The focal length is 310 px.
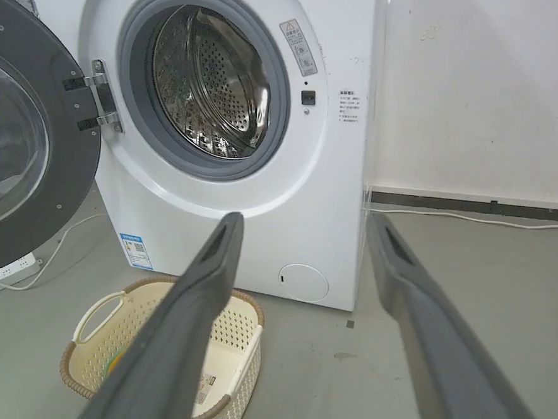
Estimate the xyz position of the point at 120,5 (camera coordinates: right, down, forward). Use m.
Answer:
(-0.271, -0.348, 0.525)

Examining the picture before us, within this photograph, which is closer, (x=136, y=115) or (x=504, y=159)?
(x=136, y=115)

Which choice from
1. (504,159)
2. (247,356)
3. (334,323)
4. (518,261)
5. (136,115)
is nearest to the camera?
(247,356)

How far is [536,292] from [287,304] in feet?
2.017

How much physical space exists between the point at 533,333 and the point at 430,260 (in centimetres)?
28.6

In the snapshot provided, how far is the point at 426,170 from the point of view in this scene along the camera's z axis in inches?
39.94

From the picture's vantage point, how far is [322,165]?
1.716 feet

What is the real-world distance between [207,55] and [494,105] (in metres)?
0.813

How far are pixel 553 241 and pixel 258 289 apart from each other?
2.919 feet

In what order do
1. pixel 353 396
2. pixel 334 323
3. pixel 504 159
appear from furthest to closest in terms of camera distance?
pixel 504 159 > pixel 334 323 > pixel 353 396

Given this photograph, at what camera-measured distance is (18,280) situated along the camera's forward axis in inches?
35.99

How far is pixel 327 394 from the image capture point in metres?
0.571

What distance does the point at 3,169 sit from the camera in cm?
50.2

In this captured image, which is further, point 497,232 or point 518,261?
point 497,232

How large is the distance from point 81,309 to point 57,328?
0.063 metres

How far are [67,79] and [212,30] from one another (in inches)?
13.58

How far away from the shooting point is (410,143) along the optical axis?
986 mm

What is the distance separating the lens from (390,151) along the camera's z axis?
102.2 centimetres

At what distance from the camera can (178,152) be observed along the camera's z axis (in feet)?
2.176

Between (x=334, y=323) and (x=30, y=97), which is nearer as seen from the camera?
(x=30, y=97)

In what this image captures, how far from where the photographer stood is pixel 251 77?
87.6 cm

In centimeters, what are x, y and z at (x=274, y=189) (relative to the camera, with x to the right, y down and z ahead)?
(-0.8, -3.9, 60.1)

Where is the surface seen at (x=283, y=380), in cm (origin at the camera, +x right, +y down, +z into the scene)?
(0.9, 33.0, 60.1)
